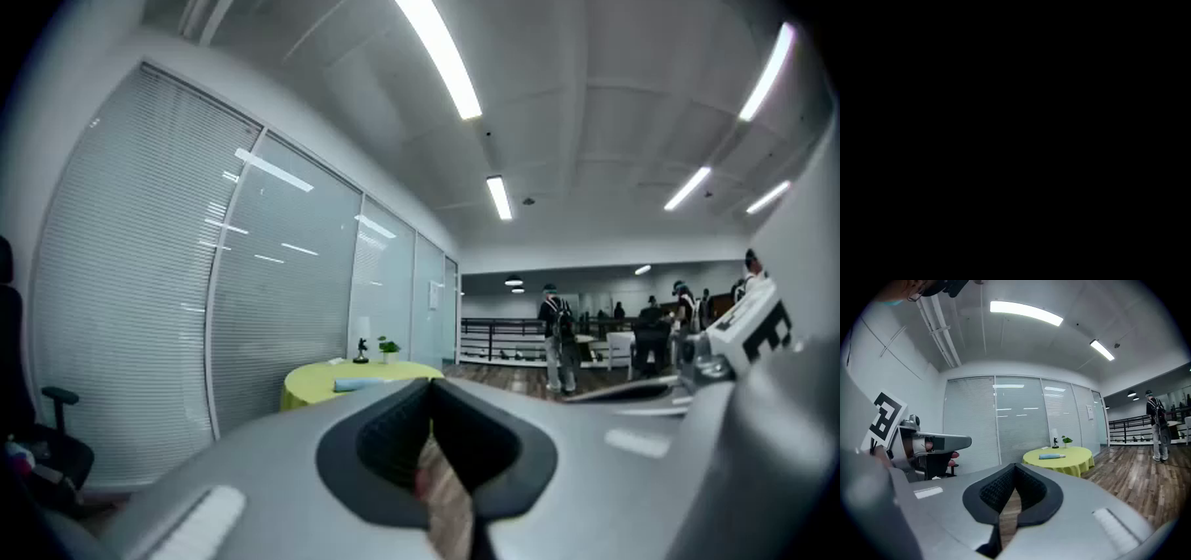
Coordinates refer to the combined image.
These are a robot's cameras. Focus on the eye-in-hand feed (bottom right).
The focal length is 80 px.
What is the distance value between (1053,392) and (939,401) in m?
2.640

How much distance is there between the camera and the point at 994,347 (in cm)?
177.6

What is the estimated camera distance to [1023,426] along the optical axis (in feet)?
5.415

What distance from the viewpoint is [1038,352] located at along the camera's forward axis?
6.803 ft

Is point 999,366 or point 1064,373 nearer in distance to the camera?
point 999,366

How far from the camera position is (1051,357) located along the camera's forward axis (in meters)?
2.157

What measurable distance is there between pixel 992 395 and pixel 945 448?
166.1 centimetres

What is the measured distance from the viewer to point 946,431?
1324mm

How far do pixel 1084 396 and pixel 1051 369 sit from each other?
1.439 metres

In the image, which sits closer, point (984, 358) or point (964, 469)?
point (964, 469)

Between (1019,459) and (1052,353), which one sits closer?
(1019,459)

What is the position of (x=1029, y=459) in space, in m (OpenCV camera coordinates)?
(0.187, 0.525, 1.061)

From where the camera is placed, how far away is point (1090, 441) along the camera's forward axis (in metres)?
2.046

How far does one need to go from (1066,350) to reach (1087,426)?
2.607m

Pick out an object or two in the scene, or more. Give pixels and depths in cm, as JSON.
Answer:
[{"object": "table", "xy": [1071, 463], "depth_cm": 68.7}, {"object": "umbrella", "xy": [1052, 456], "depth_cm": 94.4}]

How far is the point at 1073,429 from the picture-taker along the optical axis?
191.9 centimetres

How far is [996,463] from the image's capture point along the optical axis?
56.68 inches

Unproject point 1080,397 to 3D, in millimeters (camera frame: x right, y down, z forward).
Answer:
(2014, -722, 2171)
